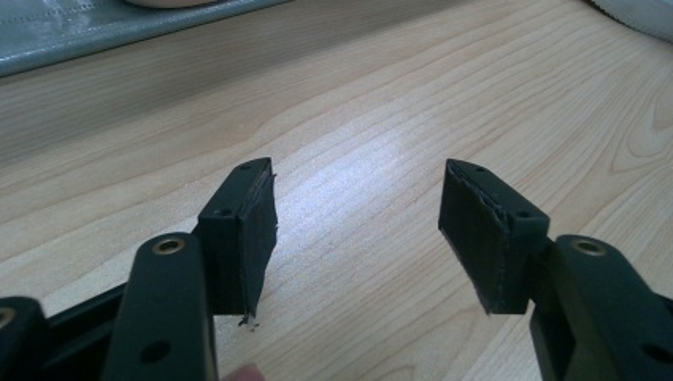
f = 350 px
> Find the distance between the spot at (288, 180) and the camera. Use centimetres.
~15.9 centimetres
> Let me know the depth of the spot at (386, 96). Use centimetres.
~19.7 centimetres
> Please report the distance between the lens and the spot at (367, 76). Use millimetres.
~201 millimetres
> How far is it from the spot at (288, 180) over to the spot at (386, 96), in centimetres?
~8.1 centimetres
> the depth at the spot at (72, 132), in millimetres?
~146 millimetres
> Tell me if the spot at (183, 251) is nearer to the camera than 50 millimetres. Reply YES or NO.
NO
